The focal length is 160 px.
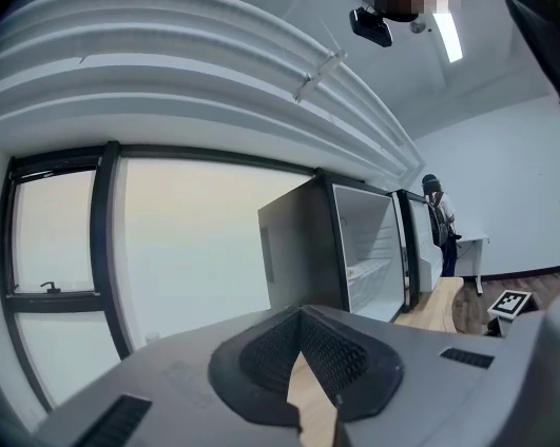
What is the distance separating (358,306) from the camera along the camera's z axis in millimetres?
532

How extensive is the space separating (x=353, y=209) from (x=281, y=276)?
15.78 inches

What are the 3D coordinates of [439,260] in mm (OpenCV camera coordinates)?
(817, 191, 582)

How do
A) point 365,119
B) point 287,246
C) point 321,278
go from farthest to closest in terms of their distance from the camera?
1. point 365,119
2. point 287,246
3. point 321,278

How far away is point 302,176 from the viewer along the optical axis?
4.873 ft

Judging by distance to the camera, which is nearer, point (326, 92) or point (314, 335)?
point (314, 335)

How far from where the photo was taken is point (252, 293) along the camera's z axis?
1031 millimetres

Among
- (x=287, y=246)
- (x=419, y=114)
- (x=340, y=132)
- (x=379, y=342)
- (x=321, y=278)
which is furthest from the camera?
(x=419, y=114)

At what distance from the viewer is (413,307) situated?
453 mm

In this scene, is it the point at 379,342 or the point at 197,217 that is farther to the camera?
the point at 197,217

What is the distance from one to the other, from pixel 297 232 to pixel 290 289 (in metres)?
0.17

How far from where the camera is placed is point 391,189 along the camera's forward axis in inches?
81.89

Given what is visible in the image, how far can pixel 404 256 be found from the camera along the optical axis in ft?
1.67

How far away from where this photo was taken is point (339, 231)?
1.016 ft

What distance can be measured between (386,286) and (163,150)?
1411 mm

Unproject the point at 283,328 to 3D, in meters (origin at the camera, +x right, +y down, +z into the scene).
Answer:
(0.001, 0.063, 0.085)

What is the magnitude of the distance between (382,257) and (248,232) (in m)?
0.84

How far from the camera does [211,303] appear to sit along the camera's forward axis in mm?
893

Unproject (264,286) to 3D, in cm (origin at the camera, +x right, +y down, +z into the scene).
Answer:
(-11.6, 44.3, 108.0)

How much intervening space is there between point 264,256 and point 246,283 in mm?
560

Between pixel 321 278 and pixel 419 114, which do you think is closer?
pixel 321 278

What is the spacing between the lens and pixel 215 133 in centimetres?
87.2

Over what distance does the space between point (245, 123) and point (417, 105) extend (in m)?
3.29
